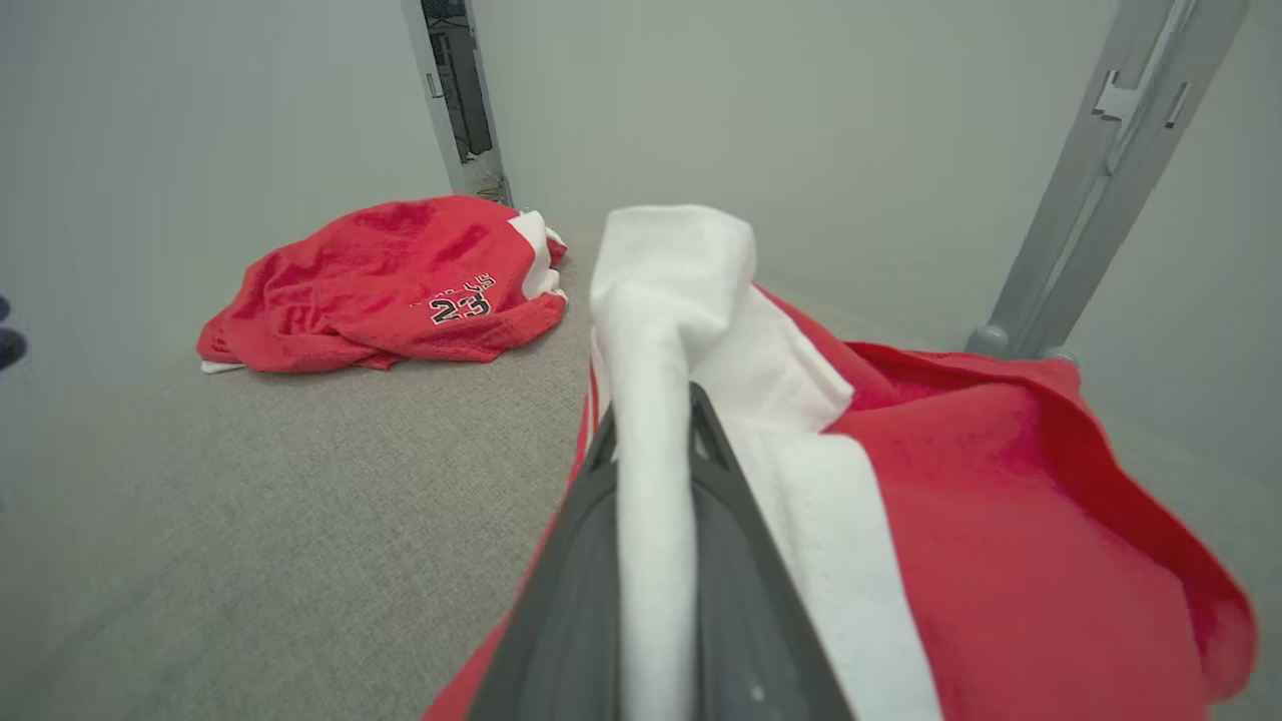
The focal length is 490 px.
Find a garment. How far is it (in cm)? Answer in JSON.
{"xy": [421, 278], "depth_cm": 39.4}
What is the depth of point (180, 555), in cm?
22.1
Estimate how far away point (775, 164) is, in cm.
63.5
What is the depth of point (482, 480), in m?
0.236
